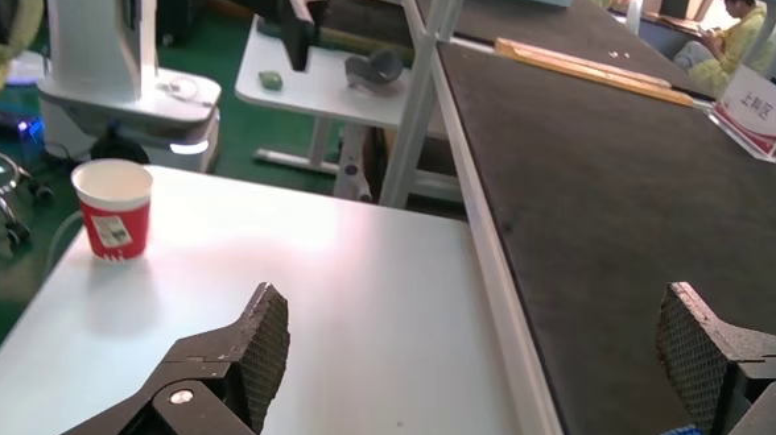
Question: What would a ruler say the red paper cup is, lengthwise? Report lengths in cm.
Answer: Approx. 11.6 cm

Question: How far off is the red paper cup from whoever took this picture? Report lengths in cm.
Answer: Approx. 62.8 cm

